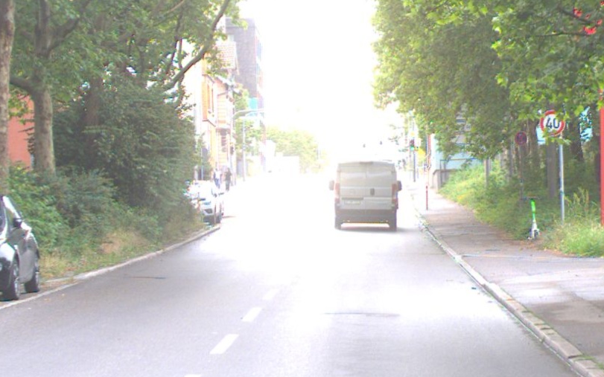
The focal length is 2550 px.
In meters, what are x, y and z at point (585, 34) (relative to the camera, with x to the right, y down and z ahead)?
(3.84, -2.07, 34.54)

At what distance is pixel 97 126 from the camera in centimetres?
6203

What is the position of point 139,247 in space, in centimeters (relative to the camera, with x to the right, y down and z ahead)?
(-330, 119, 5210)

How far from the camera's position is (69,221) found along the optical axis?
148 feet

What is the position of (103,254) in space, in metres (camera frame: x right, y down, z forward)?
(-3.65, 1.21, 47.30)

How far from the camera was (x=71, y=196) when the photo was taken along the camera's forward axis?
149ft

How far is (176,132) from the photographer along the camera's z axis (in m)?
61.3

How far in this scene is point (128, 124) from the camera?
61.1 metres

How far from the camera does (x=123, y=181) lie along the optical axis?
51.4 metres

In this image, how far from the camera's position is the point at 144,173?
61.0 metres

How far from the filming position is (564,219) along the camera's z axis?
6446cm

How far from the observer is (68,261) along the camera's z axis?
4344 cm
